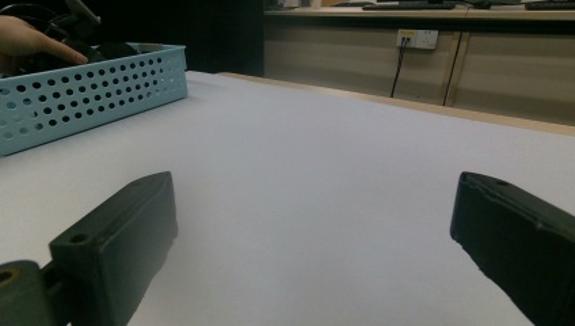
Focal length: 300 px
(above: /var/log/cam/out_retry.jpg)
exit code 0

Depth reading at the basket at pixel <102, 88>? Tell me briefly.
Somewhere near 396 mm.

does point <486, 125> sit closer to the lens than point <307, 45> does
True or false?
True

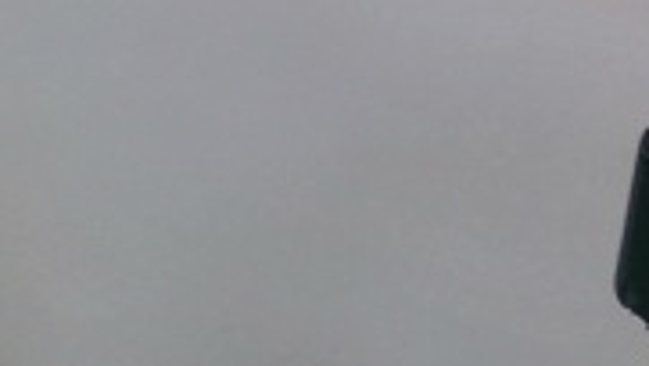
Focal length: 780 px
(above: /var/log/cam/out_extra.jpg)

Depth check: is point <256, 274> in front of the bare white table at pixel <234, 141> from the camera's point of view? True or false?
True

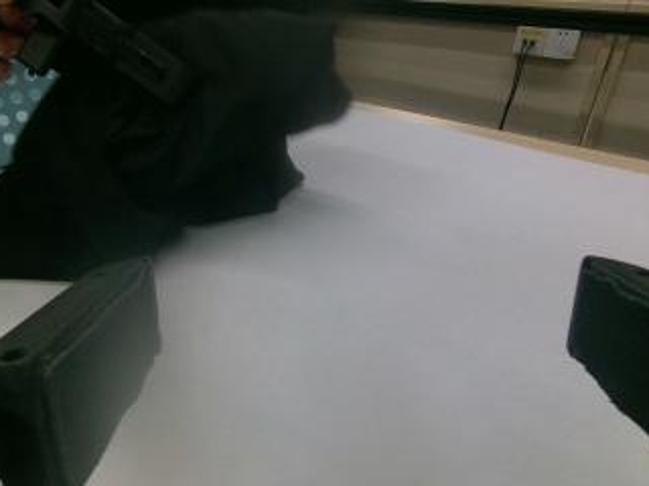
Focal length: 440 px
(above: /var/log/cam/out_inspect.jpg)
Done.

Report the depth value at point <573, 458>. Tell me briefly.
160 mm from the camera.

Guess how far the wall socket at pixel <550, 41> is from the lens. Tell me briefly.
The wall socket at pixel <550, 41> sits about 1254 mm away.

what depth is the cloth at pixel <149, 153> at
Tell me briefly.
Around 245 mm.

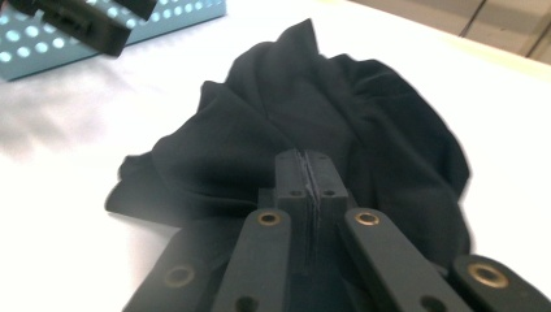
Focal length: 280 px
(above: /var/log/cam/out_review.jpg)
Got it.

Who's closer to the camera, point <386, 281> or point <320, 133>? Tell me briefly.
Point <386, 281>.

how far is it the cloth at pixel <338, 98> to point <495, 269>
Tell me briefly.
152 mm or so.

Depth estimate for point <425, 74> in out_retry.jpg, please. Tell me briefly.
1370 mm from the camera.

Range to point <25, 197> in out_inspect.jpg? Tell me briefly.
249 mm or so.

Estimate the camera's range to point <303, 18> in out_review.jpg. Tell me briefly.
About 385 mm.

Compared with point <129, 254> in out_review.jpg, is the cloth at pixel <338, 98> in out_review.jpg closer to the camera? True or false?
False

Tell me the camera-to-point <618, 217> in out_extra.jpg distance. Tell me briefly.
Roughly 254 mm from the viewpoint.

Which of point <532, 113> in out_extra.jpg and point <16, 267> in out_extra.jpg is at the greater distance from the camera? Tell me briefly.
Point <532, 113> in out_extra.jpg is farther.

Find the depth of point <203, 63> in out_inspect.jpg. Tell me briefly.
That's 242 mm.

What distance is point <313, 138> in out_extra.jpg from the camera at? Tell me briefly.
277 mm or so.

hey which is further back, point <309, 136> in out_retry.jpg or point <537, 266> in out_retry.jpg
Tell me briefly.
That would be point <309, 136> in out_retry.jpg.

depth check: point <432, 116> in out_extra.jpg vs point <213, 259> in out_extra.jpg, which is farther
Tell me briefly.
Probably point <432, 116> in out_extra.jpg.

